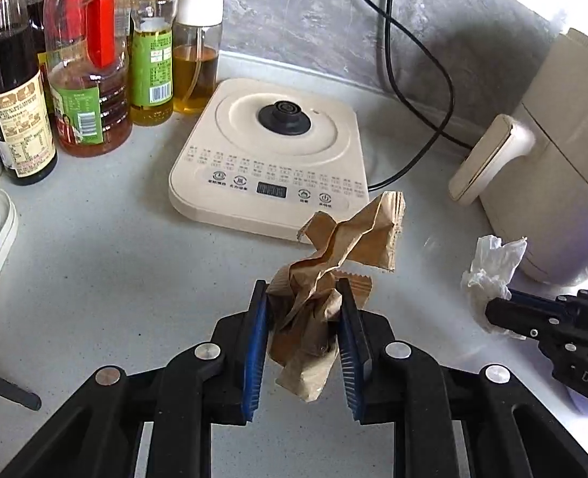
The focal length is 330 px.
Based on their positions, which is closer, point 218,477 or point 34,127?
point 218,477

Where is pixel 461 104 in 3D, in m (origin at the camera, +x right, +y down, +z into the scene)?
(0.234, -0.183, 0.394)

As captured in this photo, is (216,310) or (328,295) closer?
(328,295)

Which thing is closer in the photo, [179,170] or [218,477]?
[218,477]

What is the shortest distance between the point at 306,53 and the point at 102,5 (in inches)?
10.11

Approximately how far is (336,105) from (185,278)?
275 millimetres

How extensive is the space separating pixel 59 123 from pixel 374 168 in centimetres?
34.0

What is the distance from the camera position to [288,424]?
0.608ft

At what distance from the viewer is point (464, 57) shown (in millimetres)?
339

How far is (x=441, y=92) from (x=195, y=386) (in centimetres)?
44.8

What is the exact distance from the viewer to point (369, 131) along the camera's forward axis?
0.414m

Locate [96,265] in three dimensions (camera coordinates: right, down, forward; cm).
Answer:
(-14.7, 2.3, 21.6)

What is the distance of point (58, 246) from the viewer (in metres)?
0.215

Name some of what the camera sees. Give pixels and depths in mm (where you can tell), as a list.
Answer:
- cream air fryer (586,163)
- tissue (492,271): 199 mm
- crumpled brown paper bag (344,244): 122 mm

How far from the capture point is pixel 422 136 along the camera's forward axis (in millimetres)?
416

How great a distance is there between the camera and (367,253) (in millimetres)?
128

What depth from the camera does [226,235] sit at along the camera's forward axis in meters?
0.262

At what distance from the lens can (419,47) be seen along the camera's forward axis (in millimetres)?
309
